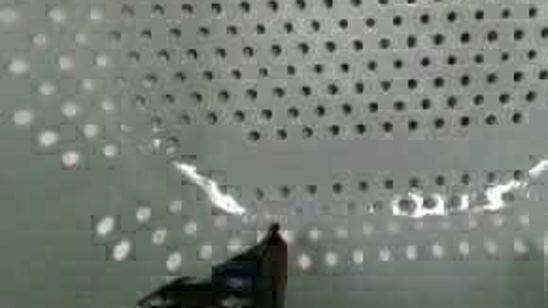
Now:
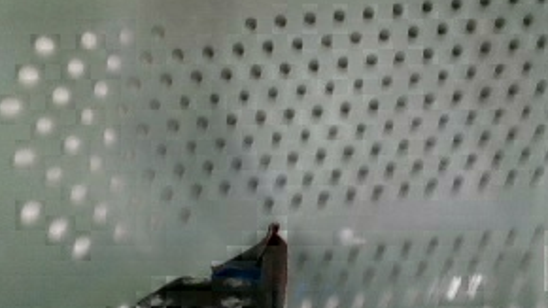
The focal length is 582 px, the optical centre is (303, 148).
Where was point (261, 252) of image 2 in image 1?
on the gripper
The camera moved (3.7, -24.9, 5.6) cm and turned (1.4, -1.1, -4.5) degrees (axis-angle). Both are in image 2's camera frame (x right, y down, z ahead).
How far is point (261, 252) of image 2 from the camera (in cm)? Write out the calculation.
Match in image 1: it moves with the camera, so can't triangulate
Depth ~ 14.2 cm
